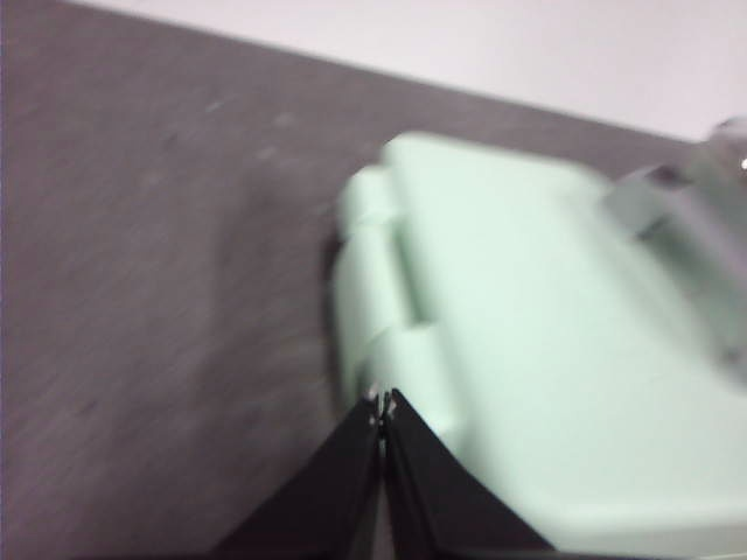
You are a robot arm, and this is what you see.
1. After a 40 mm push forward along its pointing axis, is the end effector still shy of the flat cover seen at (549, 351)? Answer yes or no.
yes
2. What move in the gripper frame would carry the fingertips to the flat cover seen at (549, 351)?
68 mm right, 33 mm down, 89 mm forward.
